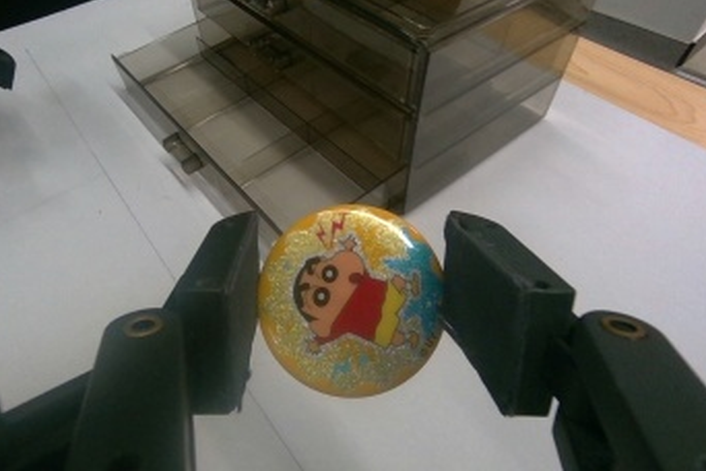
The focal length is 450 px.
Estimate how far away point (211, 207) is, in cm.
26.6
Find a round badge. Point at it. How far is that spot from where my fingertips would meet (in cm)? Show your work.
Where the fingertips would meet: at (348, 248), depth ≈ 11.2 cm
Round badge: at (351, 269), depth ≈ 8.5 cm
Ahead = object depth − fingertip depth = 8.5 − 11.2 = -2.7 cm
Right of the fingertips ≈ -0.1 cm
Down from the fingertips ≈ 0.2 cm
Distance = √(ahead² + right² + down²) = √((-2.7)² + (-0.1)² + 0.2²) = 2.7 cm
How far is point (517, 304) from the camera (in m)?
0.069
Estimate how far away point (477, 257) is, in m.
0.080
